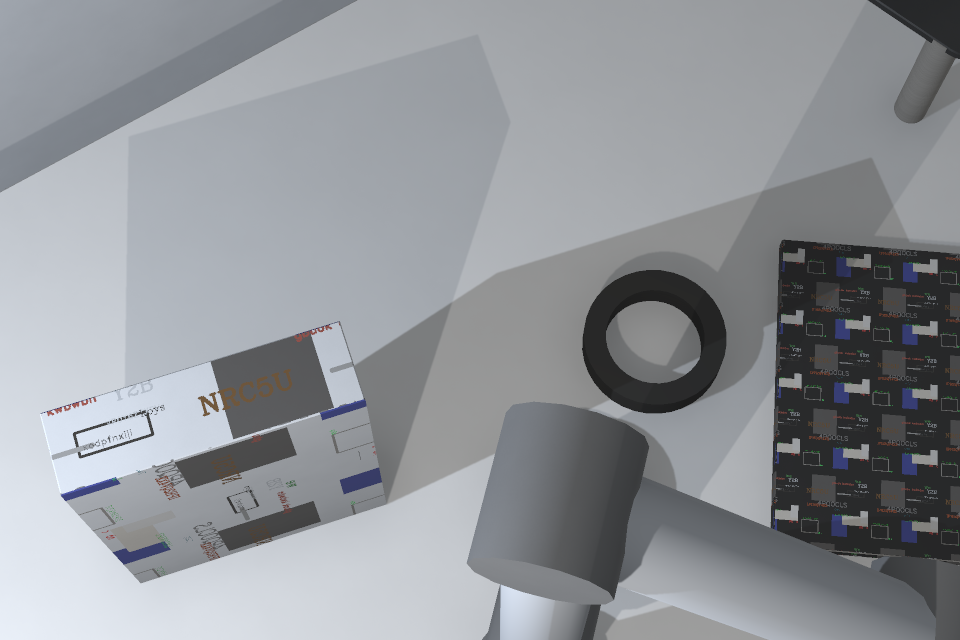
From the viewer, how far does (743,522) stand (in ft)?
2.69

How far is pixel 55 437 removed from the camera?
1061 mm

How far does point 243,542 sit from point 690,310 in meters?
0.39

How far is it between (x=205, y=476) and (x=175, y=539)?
0.428ft

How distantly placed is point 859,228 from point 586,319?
239mm

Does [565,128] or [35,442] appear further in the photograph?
[565,128]

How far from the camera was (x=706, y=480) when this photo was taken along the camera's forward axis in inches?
52.26

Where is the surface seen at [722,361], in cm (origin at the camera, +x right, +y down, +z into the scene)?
(18.5, 3.2, 133.4)

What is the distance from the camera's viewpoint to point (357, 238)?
4.575 feet

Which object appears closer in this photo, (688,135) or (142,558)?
(142,558)

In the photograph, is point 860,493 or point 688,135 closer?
point 860,493

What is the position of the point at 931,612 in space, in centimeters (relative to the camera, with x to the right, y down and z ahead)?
(22.7, 14.7, 87.7)

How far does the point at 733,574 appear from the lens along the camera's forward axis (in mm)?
801

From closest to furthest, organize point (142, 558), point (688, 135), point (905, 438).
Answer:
point (142, 558) < point (905, 438) < point (688, 135)

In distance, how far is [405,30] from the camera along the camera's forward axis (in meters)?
1.46

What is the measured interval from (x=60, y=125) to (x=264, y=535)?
0.45 metres

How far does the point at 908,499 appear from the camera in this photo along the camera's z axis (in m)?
1.31

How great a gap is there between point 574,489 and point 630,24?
2.581ft

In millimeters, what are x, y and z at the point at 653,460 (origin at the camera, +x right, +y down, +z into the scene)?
(132, 107, 1333)

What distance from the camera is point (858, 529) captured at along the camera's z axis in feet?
4.27

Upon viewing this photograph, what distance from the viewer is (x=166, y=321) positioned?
4.496 feet

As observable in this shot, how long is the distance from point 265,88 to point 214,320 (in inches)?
8.11

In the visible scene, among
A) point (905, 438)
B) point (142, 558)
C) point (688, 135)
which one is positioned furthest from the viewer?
point (688, 135)
